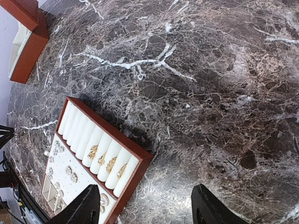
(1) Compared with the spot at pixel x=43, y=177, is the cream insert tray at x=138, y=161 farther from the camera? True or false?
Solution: False.
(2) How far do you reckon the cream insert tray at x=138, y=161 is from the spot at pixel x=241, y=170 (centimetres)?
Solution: ~9.7 cm.
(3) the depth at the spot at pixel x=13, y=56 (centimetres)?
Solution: ~41.0 cm.
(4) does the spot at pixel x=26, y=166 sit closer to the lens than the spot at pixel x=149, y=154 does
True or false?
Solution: False.
